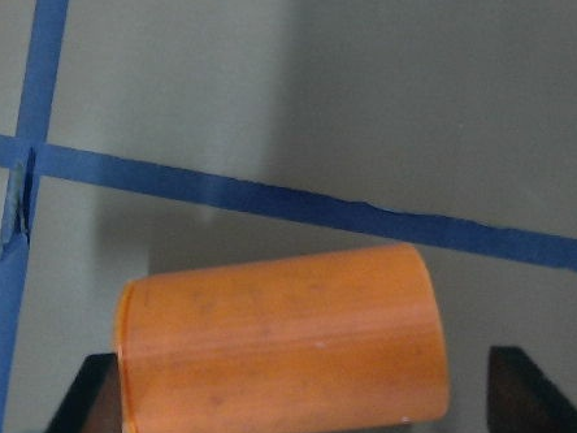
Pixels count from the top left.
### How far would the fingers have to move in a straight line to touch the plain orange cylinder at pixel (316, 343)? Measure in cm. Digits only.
2.0

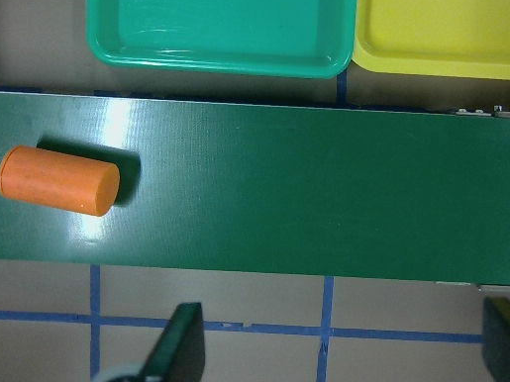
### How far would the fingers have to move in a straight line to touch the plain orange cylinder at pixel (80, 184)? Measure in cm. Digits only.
29.3

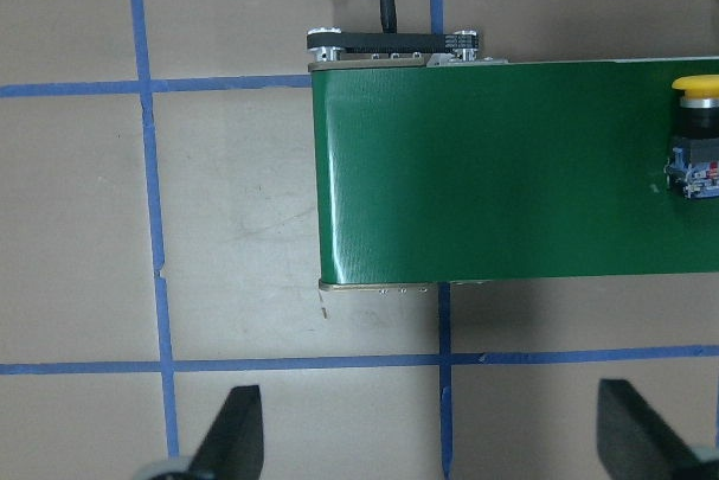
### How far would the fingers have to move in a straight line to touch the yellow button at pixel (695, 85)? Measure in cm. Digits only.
30.9

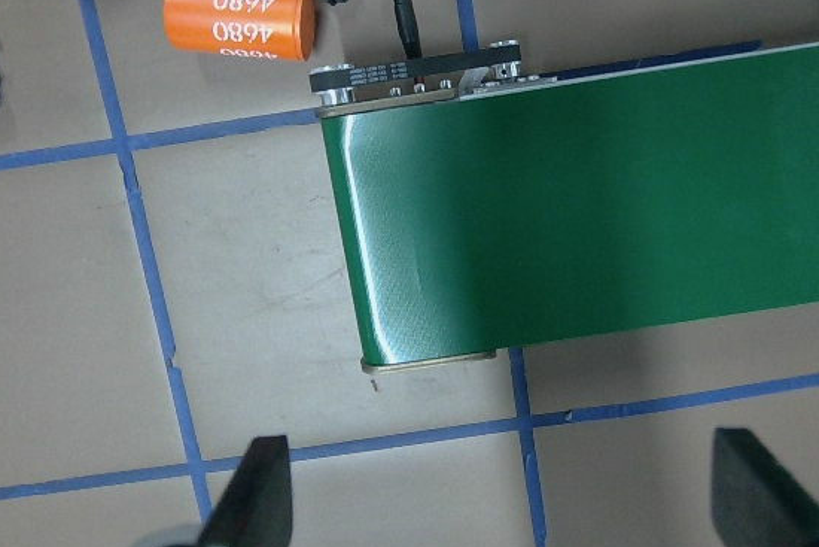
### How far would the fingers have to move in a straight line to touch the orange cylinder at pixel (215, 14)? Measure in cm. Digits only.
32.5

